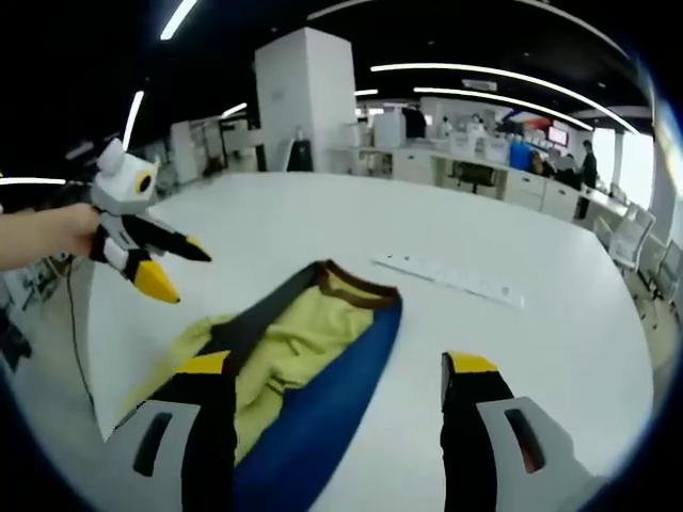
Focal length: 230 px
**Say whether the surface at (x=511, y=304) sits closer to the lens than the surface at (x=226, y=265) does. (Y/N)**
Y.

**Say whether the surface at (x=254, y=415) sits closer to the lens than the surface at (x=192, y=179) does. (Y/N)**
Y.

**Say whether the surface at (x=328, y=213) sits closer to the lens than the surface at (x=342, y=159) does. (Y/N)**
Y.

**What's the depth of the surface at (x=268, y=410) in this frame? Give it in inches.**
7.6 inches.

